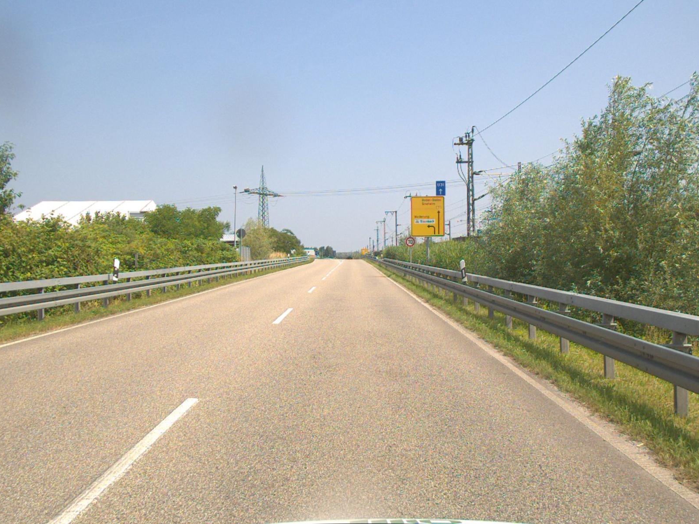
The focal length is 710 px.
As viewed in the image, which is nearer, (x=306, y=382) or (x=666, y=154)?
(x=306, y=382)

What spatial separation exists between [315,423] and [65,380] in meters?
3.62

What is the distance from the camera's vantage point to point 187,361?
9719mm

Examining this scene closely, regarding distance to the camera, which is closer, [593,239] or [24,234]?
[593,239]

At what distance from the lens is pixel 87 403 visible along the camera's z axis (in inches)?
275

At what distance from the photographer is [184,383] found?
8167mm

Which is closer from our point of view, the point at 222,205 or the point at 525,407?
the point at 525,407

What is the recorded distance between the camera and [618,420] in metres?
6.32

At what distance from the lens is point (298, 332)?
13012 millimetres

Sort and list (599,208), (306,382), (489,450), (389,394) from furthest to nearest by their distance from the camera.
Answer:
(599,208) → (306,382) → (389,394) → (489,450)

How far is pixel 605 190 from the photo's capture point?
579 inches

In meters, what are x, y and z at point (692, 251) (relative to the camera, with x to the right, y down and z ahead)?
(6.63, -0.20, 13.49)

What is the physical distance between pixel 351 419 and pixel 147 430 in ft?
5.86

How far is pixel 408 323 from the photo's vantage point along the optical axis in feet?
48.0

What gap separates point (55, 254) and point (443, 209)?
28.7m

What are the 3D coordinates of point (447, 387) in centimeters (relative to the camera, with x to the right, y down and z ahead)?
(110, 134, 792)

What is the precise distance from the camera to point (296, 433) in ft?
19.9

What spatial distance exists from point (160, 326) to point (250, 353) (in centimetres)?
408

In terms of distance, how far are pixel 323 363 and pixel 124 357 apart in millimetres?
2825

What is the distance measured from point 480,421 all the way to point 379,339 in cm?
571

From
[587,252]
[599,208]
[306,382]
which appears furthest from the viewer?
[587,252]

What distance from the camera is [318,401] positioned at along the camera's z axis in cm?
716

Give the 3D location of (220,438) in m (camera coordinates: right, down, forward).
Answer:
(-1.06, 1.39, 5.85)
